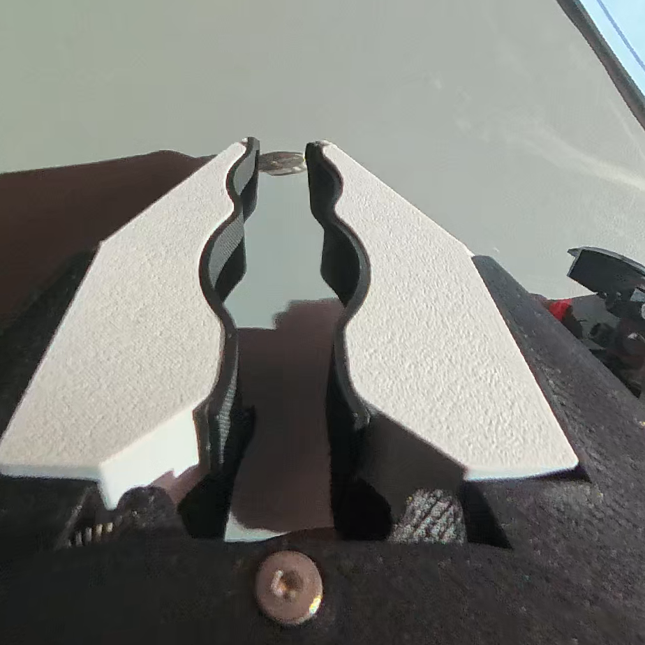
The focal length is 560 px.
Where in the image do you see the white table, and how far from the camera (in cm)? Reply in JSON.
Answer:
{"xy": [128, 25], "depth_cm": 15.0}

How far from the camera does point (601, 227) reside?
165 millimetres

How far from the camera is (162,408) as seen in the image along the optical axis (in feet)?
0.239

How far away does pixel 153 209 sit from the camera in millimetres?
102

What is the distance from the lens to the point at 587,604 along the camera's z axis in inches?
2.31

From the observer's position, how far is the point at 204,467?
0.257 feet

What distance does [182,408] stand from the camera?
2.87 inches

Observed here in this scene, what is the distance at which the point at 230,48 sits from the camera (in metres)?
0.154
